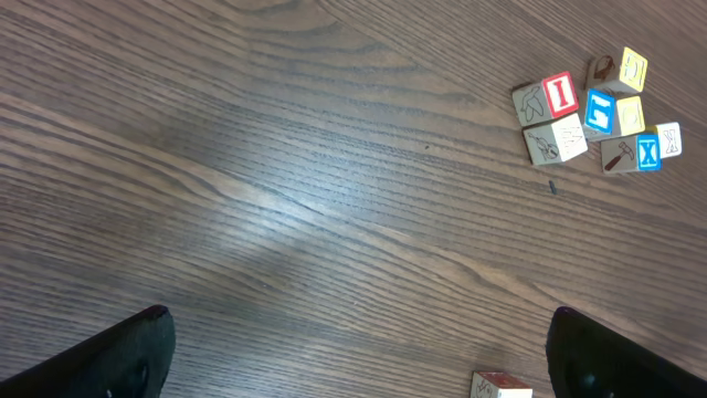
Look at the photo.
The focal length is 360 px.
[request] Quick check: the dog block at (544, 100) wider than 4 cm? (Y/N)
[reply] N
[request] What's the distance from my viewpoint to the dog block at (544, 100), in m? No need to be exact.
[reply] 0.27
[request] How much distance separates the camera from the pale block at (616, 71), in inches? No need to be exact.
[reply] 11
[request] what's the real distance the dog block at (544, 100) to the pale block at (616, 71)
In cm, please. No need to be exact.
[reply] 8
